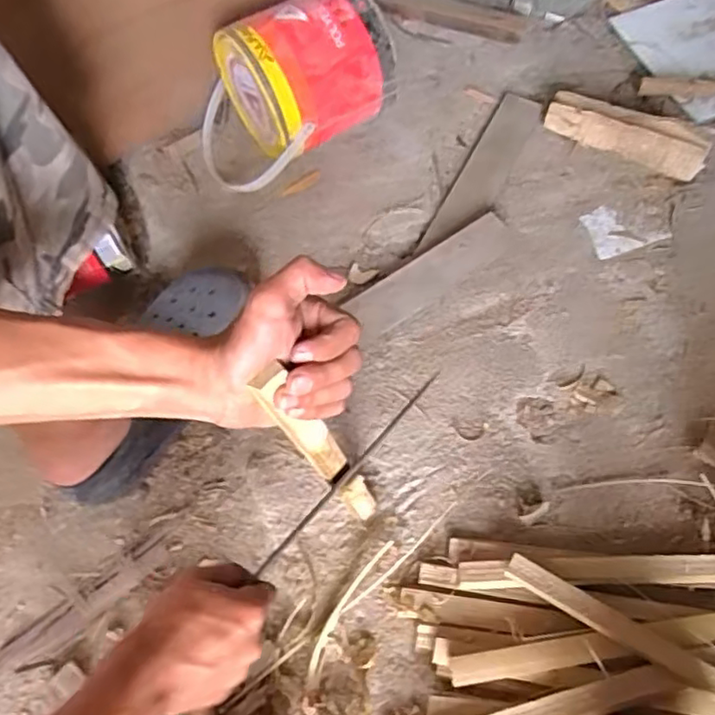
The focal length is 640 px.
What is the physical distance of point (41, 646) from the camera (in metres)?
0.61

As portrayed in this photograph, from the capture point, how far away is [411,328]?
0.69 metres

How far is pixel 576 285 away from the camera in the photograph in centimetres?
71.6

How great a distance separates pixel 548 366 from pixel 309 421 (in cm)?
33.7

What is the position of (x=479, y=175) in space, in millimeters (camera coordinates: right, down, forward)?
(152, -226, 787)

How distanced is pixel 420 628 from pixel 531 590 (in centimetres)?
10.4

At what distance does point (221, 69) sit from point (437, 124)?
27.0 cm

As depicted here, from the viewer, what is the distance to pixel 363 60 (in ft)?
2.33

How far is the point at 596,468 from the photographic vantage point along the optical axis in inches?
24.42

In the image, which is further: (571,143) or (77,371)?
(571,143)

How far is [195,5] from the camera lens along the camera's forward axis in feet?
2.42

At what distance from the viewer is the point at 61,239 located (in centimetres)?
51.8

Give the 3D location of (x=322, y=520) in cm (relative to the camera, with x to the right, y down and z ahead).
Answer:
(-3.2, 15.6, 61.0)

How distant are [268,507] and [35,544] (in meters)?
0.23

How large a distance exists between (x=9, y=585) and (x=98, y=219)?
14.46 inches

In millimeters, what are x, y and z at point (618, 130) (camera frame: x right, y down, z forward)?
(325, -281, 775)

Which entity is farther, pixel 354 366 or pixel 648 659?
pixel 648 659

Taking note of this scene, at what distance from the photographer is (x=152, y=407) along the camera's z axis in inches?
15.22

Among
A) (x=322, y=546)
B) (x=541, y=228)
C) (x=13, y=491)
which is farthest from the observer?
(x=541, y=228)

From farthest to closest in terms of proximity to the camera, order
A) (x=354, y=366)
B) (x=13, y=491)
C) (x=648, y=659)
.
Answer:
1. (x=13, y=491)
2. (x=648, y=659)
3. (x=354, y=366)

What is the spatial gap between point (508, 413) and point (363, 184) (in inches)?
13.19

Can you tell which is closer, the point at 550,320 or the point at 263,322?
the point at 263,322

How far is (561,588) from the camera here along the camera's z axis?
1.756ft
